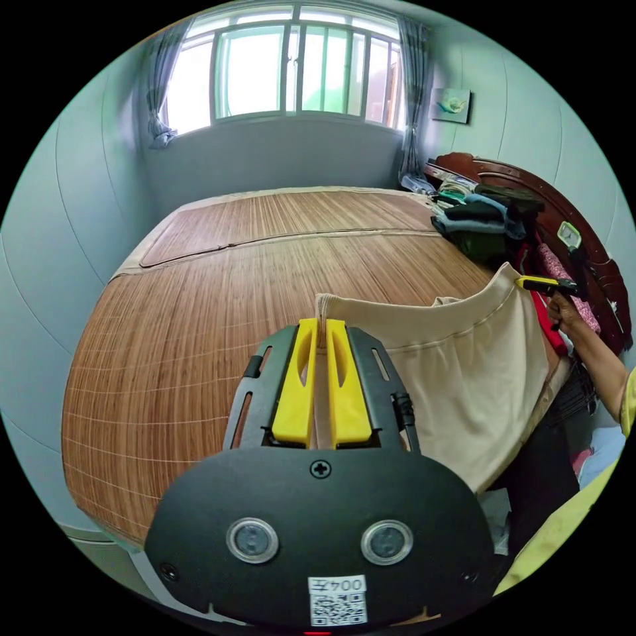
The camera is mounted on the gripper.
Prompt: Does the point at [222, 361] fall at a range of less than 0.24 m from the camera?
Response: No.

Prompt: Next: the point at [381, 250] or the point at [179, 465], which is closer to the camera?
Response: The point at [179, 465].

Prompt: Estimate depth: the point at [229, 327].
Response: 0.375 m.

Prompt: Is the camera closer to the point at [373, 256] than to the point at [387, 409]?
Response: No.

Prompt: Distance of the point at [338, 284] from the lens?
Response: 0.472 m.

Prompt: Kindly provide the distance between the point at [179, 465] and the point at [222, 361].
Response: 0.209 m.

